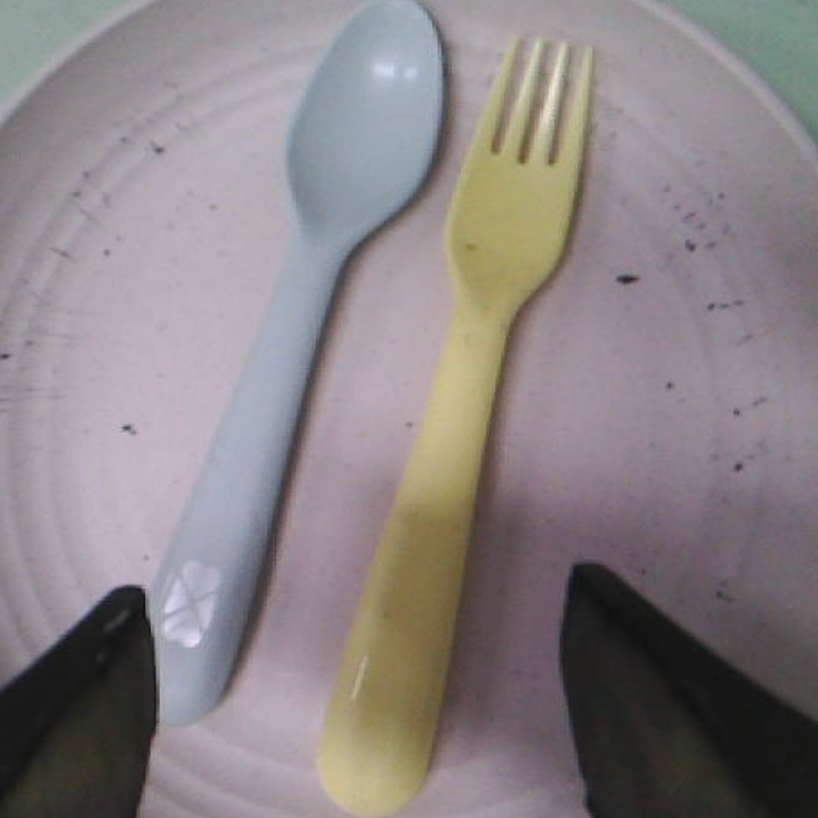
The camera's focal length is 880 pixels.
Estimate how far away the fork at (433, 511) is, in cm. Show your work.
Physical span ≈ 16.1 cm
Edge pixels: (355, 814), (556, 43)
Apparent span = √((556 − 355)² + (814 − 43)²) = 797 px
Depth = focal length × physical span ÷ apparent span = 880 × 16.1 ÷ 797 = 17.8 cm
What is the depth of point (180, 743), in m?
0.182
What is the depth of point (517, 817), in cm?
17.5
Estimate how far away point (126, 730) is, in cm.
9.8
